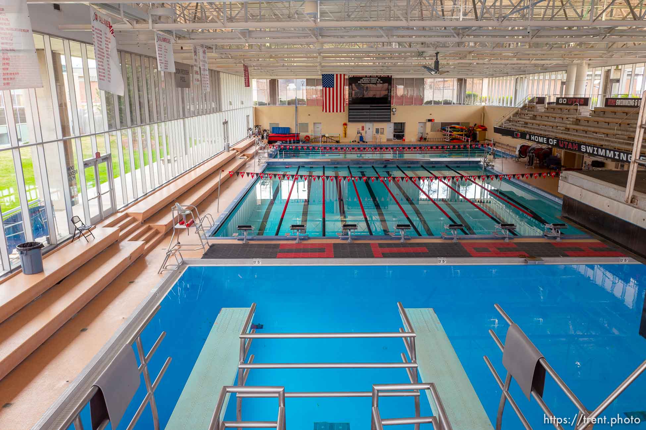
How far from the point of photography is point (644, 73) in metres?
20.7

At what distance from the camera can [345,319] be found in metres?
8.05

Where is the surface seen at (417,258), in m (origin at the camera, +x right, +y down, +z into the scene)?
(2.21, 1.03, 10.48)

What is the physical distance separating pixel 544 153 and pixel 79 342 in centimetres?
2285

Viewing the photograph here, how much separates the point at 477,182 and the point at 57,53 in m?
16.7

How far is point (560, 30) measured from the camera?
13.5 meters

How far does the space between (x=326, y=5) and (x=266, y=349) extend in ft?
44.9

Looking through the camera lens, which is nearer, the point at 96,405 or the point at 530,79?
the point at 96,405

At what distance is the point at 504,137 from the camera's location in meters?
31.2

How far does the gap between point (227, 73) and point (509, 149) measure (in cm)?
1914

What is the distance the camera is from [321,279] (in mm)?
9695

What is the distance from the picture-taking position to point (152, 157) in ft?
52.0

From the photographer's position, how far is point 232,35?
13664mm

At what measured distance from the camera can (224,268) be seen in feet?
33.4

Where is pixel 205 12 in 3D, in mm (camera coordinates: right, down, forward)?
(-3441, -5936, 13148)

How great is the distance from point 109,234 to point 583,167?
20230mm

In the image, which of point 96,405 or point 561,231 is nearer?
point 96,405

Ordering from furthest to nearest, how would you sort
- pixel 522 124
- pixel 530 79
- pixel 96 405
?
pixel 530 79, pixel 522 124, pixel 96 405

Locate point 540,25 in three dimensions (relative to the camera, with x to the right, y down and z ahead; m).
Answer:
(5.28, -4.61, 10.90)

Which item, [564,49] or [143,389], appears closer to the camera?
[143,389]

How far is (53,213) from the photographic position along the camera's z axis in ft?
32.0

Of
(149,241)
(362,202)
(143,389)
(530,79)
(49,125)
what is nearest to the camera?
(143,389)

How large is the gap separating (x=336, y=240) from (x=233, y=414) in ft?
21.3
